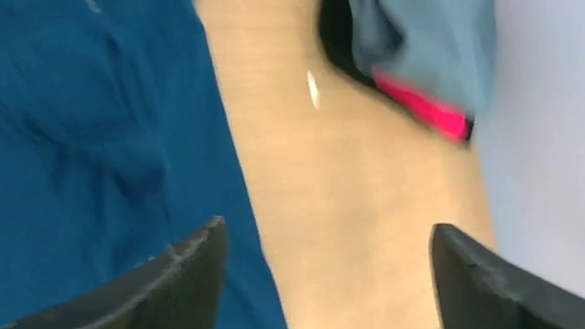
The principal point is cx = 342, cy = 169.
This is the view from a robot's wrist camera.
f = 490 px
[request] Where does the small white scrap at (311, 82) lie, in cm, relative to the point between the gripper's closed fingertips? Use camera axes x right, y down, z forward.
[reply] (-3.0, -11.3, 38.5)
